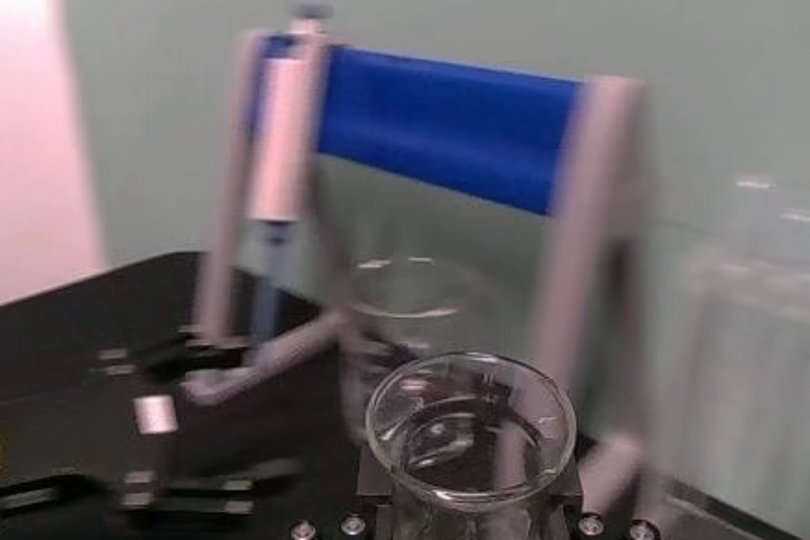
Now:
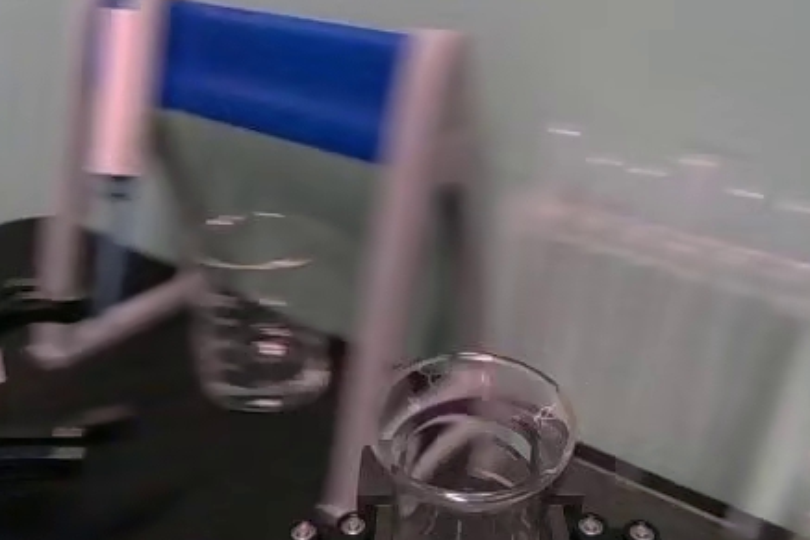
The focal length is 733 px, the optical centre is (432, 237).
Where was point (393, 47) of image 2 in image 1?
[569, 95]
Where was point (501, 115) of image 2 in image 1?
[671, 163]
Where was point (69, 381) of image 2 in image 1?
[222, 418]
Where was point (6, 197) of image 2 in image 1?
[159, 233]
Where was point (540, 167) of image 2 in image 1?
[714, 219]
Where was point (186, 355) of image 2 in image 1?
[331, 399]
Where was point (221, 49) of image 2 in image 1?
[383, 97]
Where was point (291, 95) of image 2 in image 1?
[455, 144]
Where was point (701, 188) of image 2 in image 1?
out of view
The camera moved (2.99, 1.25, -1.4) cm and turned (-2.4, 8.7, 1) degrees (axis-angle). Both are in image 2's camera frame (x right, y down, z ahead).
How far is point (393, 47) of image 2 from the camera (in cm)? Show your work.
Same point in image 1: (569, 95)
Lens distortion: small
Corrected for the turn = (569, 95) rotated by (2.4, -8.7, -1) degrees = (454, 64)
Shift in x = 454 - 393 = 61 px
Pixels from centre = 454 - 432 = 22 px
Depth = (focal length * move right - pixels from centre * move ahead) / shift = (733 * 2.99 - 22 * (-1.4)) / 61 = (2191.67 - (-30.8)) / 61 = 2222.47 / 61 = 36.4 cm
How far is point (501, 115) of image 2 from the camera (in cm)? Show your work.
Same point in image 1: (671, 163)
Lens distortion: small
Corrected for the turn = (671, 163) rotated by (2.4, -8.7, -1) degrees = (552, 132)
Shift in x = 552 - 501 = 51 px
Pixels from centre = 552 - 432 = 120 px
Depth = (focal length * move right - pixels from centre * move ahead) / shift = (733 * 2.99 - 120 * (-1.4)) / 51 = (2191.67 - (-168)) / 51 = 2359.67 / 51 = 46.3 cm
